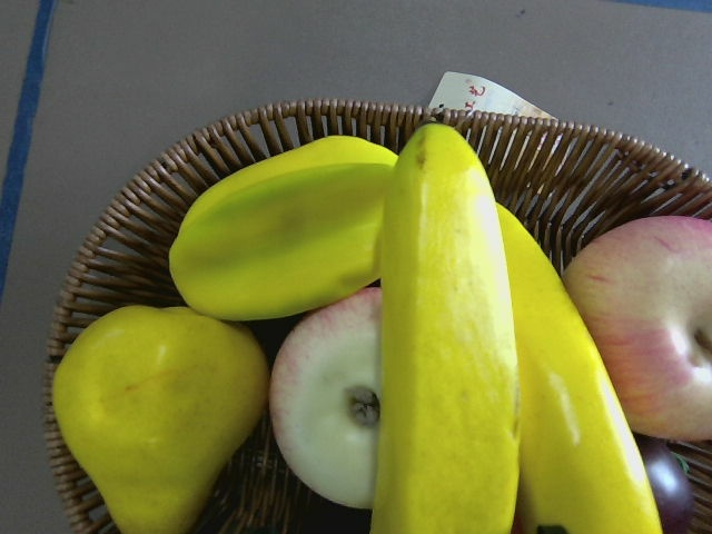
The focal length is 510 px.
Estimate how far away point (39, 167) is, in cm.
25.6
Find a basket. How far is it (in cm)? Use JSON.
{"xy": [574, 180], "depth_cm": 22.8}
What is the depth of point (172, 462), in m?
0.17
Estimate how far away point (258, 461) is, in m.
0.24
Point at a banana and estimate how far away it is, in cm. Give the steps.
Pixel: (448, 438)
Edge pixels: (383, 327), (513, 333)
Apparent size = sqrt((513 - 383)^2 + (333 - 327)^2) = 130 px
Physical size ≈ 3.5 cm
Depth = focal length * physical size / apparent size = 510 * 3.5 / 130 = 13.7 cm
